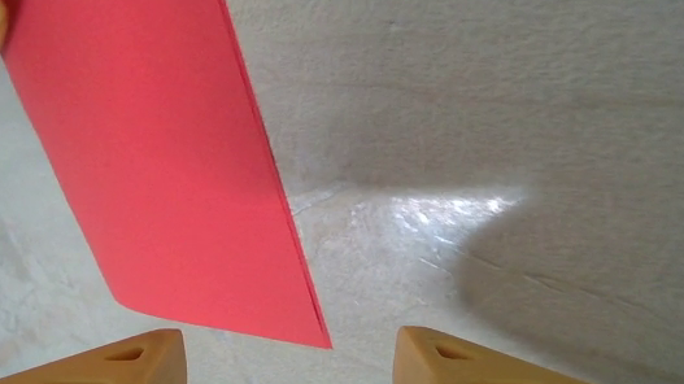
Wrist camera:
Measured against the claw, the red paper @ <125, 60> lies left.
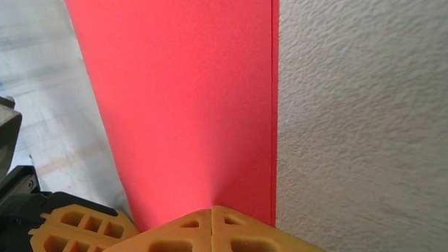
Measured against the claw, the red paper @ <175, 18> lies left.
